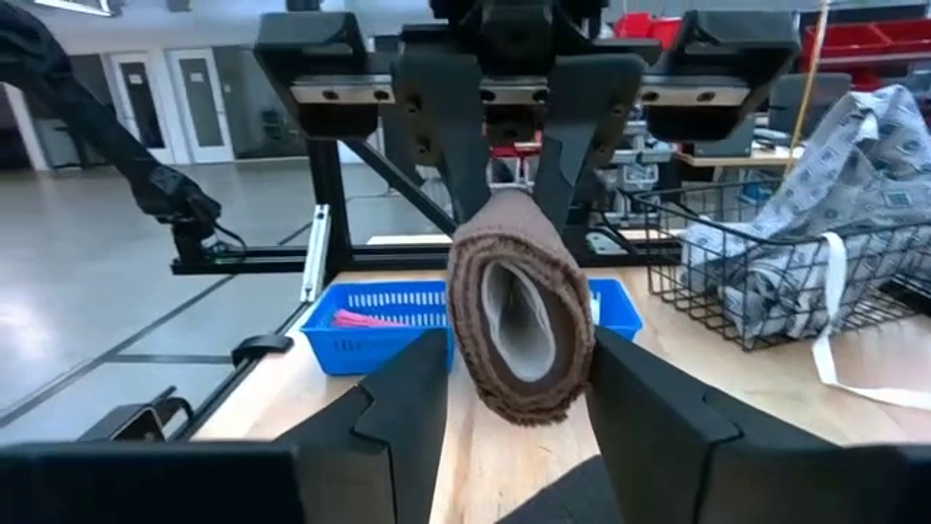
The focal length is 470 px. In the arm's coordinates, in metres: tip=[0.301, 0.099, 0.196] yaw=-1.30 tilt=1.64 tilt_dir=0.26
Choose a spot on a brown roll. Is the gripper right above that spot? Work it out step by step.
Brown roll: at (518, 284)
Spot straight below the gripper: (513, 345)
Error right in the picture ≈ 0.001 m
Error up in the picture ≈ -0.011 m, after correcting for the viewing angle (in raw pixels, the point is above the landing spot)
Picture right, in the arm's axes = (cos(yaw), sin(yaw)) = (cos(-1.30), sin(-1.30)) = (0.267, -0.964)
Picture up, in the arm's axes = (-sin(yaw), cos(yaw)) = (0.964, 0.267)
Move = error right · picture right + error up · picture up = 0.001 · (0.267, -0.964) + (-0.011) · (0.964, 0.267) = (-0.010, -0.004) m
New position = tip + move = (0.301, 0.099) + (-0.010, -0.004) = (0.291, 0.095) m
Distance to move = √((-0.010)² + (-0.004)²) = 0.011 m
Lined up (within 0.02 m)? 0.011 < 0.02, so yes
